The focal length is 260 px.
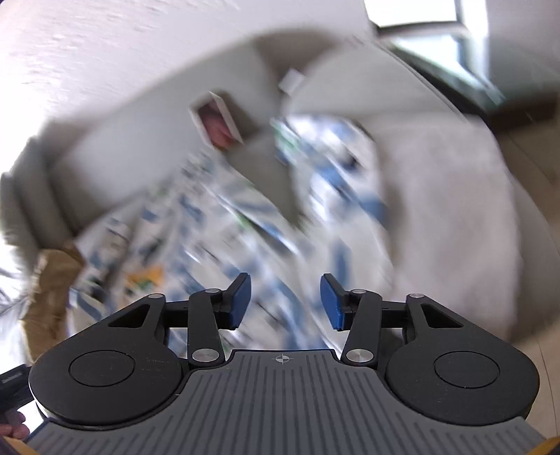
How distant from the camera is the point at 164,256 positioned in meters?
0.462

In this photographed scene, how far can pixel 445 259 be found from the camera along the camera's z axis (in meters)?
0.216

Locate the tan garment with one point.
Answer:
[53, 290]

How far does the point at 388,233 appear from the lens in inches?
10.21

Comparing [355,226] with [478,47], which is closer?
[355,226]

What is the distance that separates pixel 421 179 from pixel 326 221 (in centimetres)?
13.2

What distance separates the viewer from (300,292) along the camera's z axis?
309mm

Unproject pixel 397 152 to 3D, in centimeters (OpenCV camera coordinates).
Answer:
(13.3, -8.6, 29.1)

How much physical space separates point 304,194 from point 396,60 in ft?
1.224

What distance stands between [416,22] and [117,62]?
3.339ft

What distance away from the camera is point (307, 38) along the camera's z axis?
0.611 meters

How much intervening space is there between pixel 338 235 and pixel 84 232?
834 millimetres

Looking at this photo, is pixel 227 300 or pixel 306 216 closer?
pixel 227 300

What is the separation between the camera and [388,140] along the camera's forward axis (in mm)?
310

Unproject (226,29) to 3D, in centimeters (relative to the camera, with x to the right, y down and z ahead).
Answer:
(-17.1, -54.4, 57.1)

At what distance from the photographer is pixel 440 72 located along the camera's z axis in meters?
0.527

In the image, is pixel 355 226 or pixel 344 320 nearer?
pixel 344 320

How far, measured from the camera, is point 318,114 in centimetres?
46.6
